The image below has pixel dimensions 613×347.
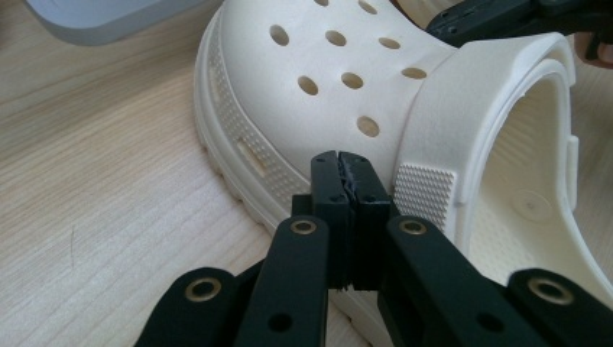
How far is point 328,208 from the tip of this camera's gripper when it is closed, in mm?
33

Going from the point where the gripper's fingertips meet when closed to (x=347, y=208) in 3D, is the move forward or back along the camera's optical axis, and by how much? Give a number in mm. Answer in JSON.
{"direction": "back", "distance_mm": 32}

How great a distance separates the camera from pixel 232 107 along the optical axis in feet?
0.386

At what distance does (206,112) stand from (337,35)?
0.065 meters

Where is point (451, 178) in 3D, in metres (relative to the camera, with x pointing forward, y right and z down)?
(0.086, 0.040, 0.001)

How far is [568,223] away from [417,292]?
0.154 m

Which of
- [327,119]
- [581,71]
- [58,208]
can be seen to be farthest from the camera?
[581,71]

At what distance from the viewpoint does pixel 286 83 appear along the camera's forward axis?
0.111m

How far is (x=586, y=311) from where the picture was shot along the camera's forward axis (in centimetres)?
5.3

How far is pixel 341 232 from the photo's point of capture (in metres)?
0.080

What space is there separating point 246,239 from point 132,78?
104 millimetres

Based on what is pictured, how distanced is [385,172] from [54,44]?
0.179 m

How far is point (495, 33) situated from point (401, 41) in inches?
1.91

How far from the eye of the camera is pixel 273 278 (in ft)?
0.192

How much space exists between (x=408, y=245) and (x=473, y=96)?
0.055 m

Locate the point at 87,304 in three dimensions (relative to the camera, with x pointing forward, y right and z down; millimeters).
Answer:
(126, -89, 53)

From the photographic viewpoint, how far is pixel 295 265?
6.2 cm

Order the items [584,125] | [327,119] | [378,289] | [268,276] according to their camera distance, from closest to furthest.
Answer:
1. [268,276]
2. [378,289]
3. [327,119]
4. [584,125]

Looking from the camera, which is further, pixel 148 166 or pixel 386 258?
pixel 148 166

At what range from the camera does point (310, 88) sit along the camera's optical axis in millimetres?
118

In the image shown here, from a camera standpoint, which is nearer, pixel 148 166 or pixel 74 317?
pixel 74 317

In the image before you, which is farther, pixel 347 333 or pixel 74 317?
pixel 347 333

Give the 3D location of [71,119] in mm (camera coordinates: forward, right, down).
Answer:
(149, -113, -26)

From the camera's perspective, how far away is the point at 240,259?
147 millimetres

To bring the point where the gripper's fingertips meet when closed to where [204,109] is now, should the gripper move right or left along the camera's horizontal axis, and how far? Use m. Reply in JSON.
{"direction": "left", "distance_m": 0.055}

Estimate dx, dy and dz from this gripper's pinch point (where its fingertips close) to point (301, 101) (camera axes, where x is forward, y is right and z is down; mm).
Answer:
(-2, -12, -27)

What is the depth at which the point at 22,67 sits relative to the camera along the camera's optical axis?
152 mm
